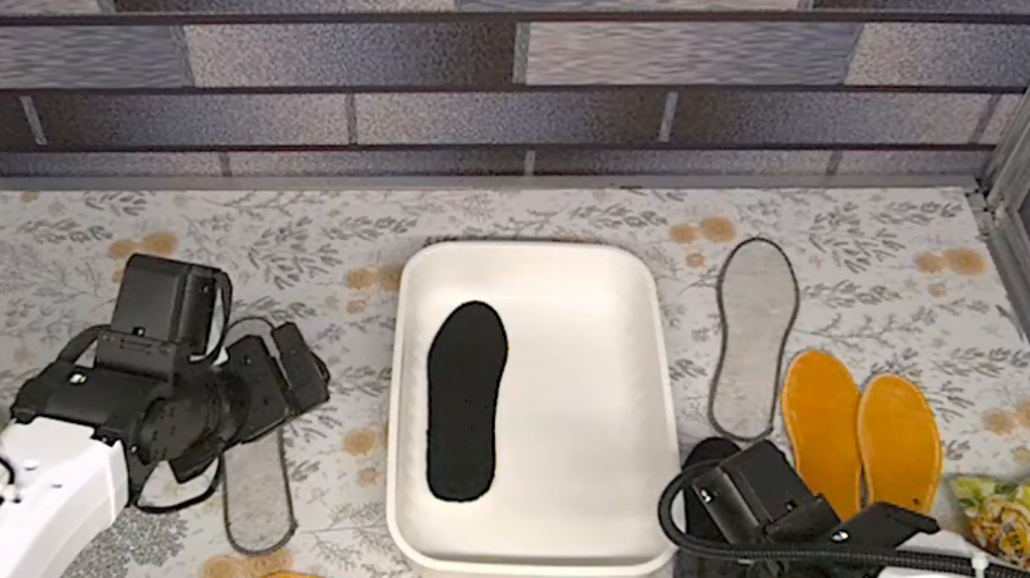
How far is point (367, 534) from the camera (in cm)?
96.4
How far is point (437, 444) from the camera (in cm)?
100.7
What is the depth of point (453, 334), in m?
1.096
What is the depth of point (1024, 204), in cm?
126.6
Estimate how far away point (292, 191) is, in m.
1.234
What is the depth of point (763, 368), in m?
1.071
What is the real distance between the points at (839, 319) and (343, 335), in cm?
51.4
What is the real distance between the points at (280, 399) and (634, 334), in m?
0.439
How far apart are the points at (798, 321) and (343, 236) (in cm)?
49.0
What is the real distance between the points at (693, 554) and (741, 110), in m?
0.568
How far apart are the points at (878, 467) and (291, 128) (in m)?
0.704
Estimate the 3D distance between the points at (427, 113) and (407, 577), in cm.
52.5
